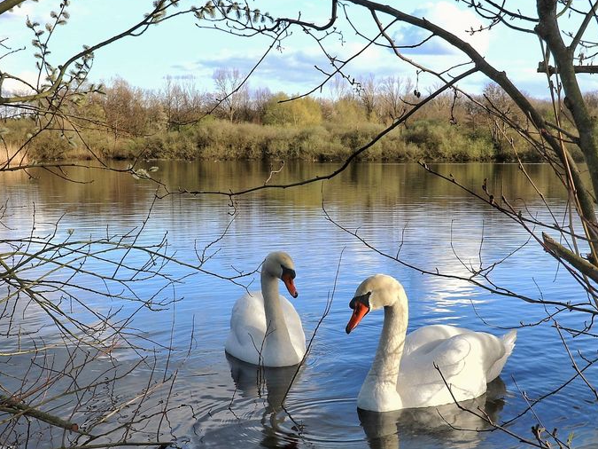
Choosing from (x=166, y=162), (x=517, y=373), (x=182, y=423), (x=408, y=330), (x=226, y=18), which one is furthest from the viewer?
(x=166, y=162)

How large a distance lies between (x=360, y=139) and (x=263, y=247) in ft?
134

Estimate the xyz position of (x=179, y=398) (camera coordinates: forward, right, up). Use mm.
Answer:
(7280, -1140, -1662)

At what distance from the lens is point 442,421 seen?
680cm

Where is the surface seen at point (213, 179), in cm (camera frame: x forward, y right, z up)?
(3256, -362, 188)

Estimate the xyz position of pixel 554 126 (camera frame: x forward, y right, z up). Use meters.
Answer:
(2.09, 0.71, 0.27)

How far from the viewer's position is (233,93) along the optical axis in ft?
10.4

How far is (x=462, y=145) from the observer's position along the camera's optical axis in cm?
5338

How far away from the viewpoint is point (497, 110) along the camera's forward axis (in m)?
2.27

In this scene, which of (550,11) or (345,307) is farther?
(345,307)

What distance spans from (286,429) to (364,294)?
5.02 feet

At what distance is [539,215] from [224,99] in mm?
19507

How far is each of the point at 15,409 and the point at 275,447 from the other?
304 centimetres

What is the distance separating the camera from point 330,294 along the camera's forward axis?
1135cm

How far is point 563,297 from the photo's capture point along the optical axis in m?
10.7

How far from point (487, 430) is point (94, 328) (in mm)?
3604

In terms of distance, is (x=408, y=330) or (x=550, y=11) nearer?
(x=550, y=11)

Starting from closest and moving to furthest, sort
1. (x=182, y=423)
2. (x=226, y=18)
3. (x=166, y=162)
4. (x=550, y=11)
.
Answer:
1. (x=550, y=11)
2. (x=226, y=18)
3. (x=182, y=423)
4. (x=166, y=162)

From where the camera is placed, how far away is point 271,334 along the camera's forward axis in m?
8.59

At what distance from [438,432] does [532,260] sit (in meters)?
8.16

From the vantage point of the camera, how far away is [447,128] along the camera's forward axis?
56.3 meters

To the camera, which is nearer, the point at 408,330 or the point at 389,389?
the point at 389,389

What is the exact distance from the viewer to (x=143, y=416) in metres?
6.59
